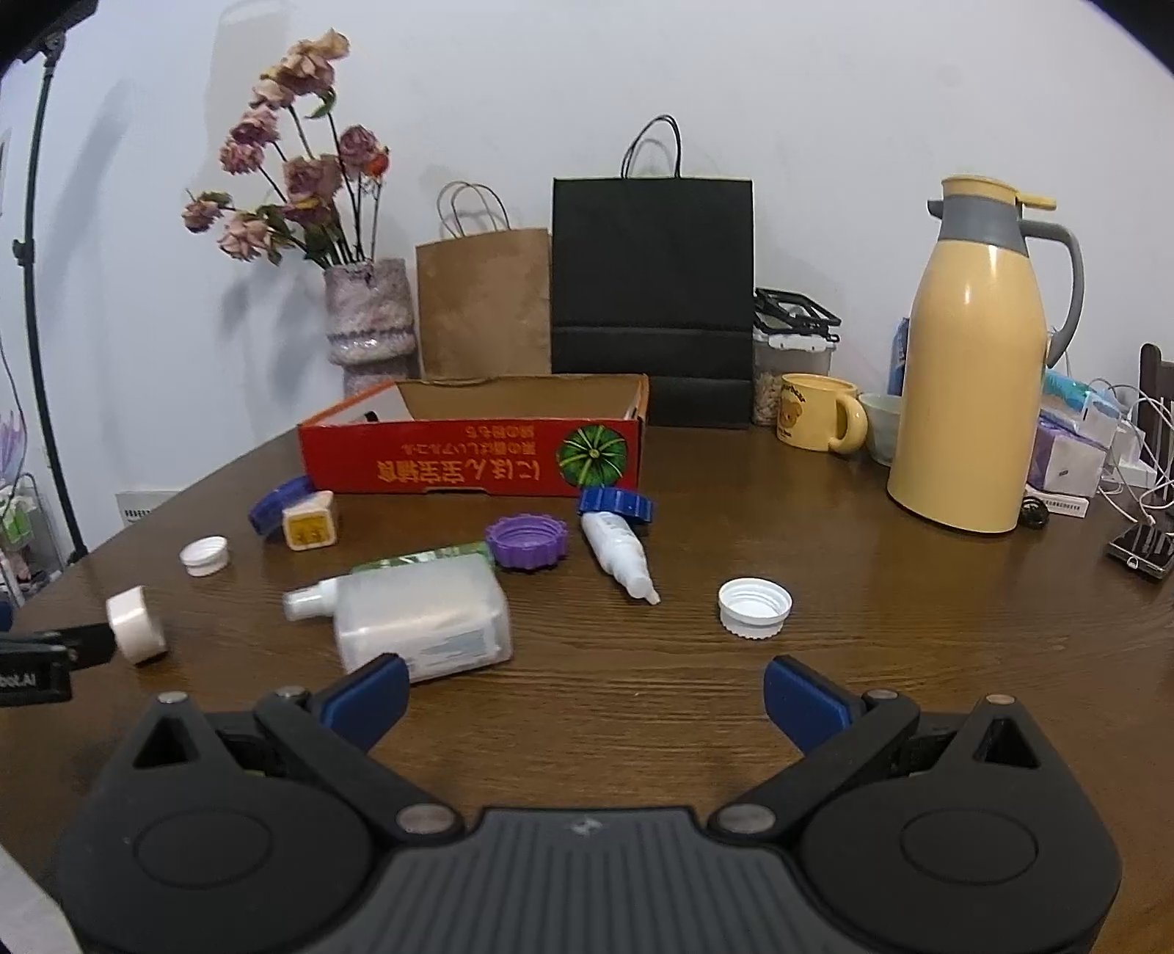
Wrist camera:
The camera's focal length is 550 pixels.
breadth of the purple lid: 5.3 cm
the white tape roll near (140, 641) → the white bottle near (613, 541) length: 30.5 cm
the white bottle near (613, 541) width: 2.8 cm
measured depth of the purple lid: 35.1 cm
